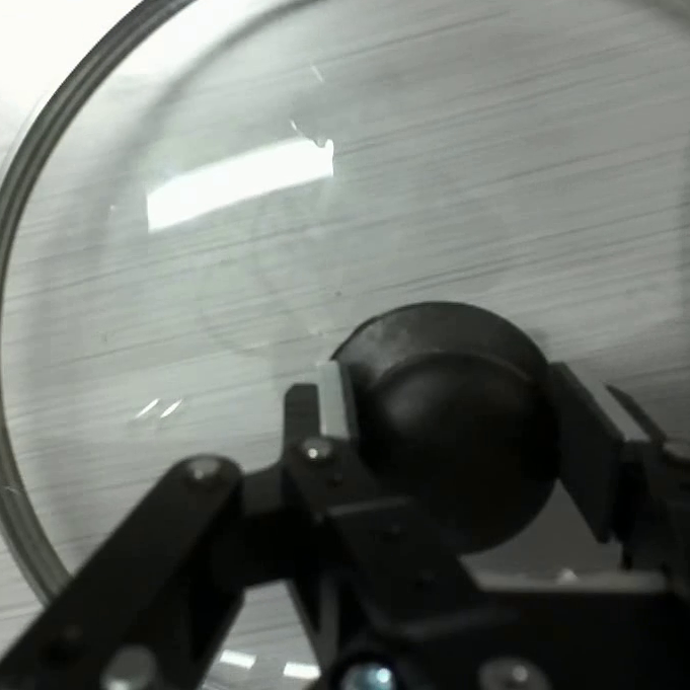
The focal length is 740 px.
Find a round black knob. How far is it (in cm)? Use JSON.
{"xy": [443, 352], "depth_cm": 16.1}
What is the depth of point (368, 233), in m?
0.218
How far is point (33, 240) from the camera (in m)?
0.228
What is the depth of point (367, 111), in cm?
21.2
